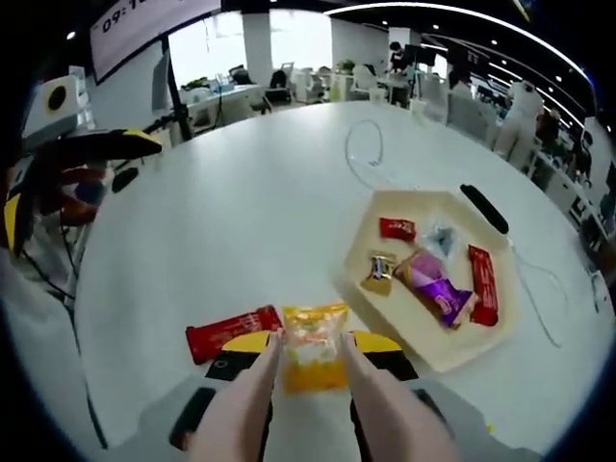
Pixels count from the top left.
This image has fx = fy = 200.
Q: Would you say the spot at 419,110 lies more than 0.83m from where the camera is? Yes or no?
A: No
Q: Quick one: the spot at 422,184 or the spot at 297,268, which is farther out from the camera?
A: The spot at 422,184
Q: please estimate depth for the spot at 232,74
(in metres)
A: 3.002m
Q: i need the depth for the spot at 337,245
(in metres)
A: 0.215m
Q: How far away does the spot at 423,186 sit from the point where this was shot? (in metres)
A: 0.291m
